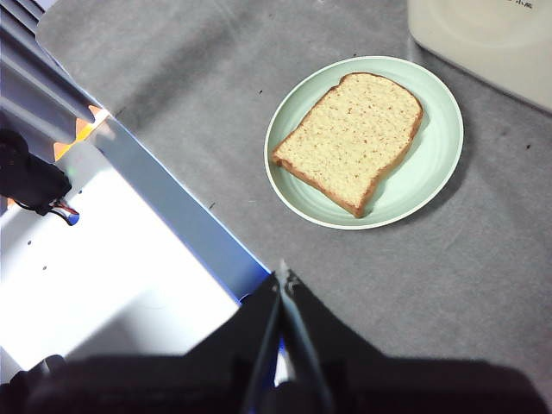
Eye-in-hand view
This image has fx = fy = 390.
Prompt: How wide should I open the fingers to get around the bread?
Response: Approximately 11.3 cm.

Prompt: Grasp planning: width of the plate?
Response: Approximately 19.7 cm.

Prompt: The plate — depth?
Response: Approximately 38.5 cm.

